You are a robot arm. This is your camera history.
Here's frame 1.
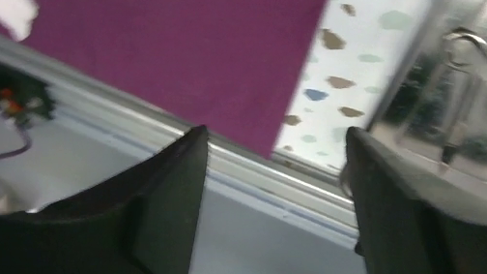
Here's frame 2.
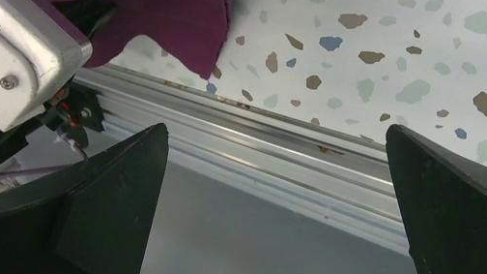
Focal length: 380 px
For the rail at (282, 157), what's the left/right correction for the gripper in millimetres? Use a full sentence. I need to move sideways to line up with the rail at (282, 157), and the move is 4 millimeters to the right.
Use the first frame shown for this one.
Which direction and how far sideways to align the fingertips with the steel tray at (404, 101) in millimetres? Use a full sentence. Centering the tool tip on the steel tray at (404, 101) calls for a sideways translation of 93 millimeters to the right.
